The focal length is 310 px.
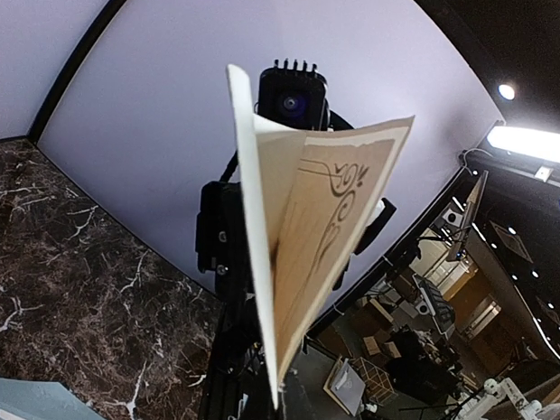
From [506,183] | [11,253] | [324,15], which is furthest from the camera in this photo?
[506,183]

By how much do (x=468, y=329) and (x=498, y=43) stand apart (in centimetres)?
524.7

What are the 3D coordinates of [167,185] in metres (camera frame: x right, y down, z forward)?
(-0.289, -0.063, 0.760)

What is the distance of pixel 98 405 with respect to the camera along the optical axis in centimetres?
31.7

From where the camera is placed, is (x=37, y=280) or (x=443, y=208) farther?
(x=443, y=208)

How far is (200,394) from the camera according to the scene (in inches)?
18.61

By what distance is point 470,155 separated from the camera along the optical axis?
2.365 feet

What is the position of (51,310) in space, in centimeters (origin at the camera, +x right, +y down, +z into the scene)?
(-35.8, 15.8, 37.7)

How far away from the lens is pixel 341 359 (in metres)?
0.915

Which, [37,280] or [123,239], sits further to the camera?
[123,239]

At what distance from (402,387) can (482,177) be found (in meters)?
3.251

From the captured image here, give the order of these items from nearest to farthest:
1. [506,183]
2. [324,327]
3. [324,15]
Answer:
[324,15] → [324,327] → [506,183]

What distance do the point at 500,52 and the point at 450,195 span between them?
2081 mm

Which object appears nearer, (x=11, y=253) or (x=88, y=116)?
(x=11, y=253)

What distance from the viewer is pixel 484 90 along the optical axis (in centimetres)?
71.0

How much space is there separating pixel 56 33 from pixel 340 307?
1.056 m

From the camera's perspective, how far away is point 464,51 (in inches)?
85.15

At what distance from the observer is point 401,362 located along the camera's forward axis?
3105mm

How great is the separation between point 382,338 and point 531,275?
3.679 metres

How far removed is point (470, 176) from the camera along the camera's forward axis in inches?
30.25

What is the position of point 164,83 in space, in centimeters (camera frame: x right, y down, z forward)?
(-28.3, -31.4, 68.8)

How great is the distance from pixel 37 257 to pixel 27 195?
176 mm

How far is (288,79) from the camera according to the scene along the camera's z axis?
0.157m
